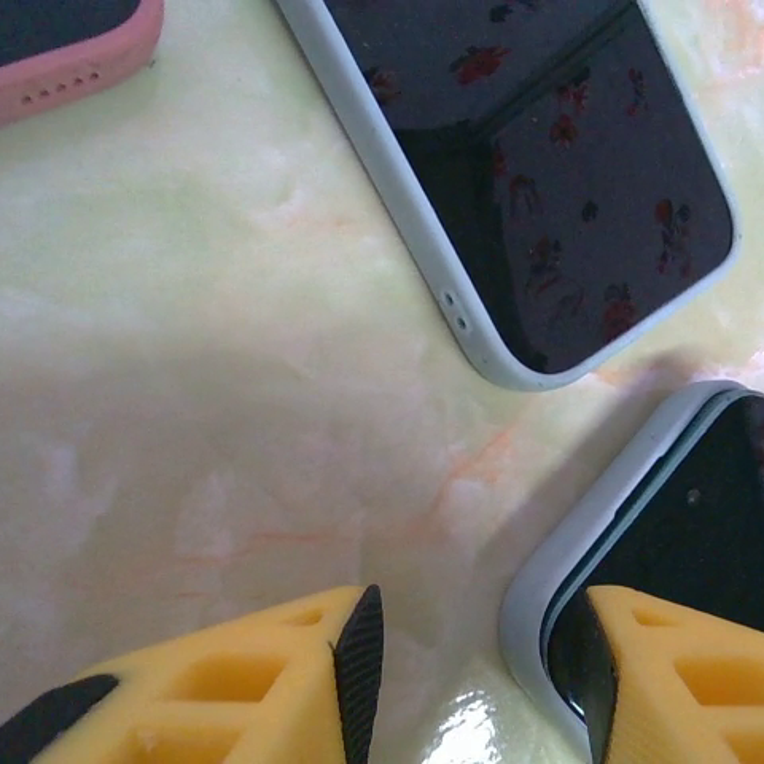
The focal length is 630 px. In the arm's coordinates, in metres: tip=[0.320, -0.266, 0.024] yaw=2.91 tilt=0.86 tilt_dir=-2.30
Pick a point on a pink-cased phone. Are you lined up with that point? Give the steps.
Pink-cased phone: pixel (54, 78)
Going straight down, the gripper lands at: (448, 571)
Offset right in the picture ~ -0.064 m
Offset up in the picture ~ 0.062 m
Picture right, in the arm's axes = (cos(yaw), sin(yaw)) = (cos(2.91), sin(2.91)) = (-0.973, 0.230)
Picture up, in the arm's axes = (-sin(yaw), cos(yaw)) = (-0.230, -0.973)
Move = offset right * picture right + offset up * picture up = -0.064 * (-0.973, 0.230) + 0.062 * (-0.230, -0.973) = (0.048, -0.075) m
Goal = tip + move = (0.320, -0.266) + (0.048, -0.075) = (0.368, -0.341) m
Distance to move = sqrt(0.048**2 + (-0.075)**2) = 0.089 m
Lined up (within 0.02 m)? 0.089 >= 0.02, so no
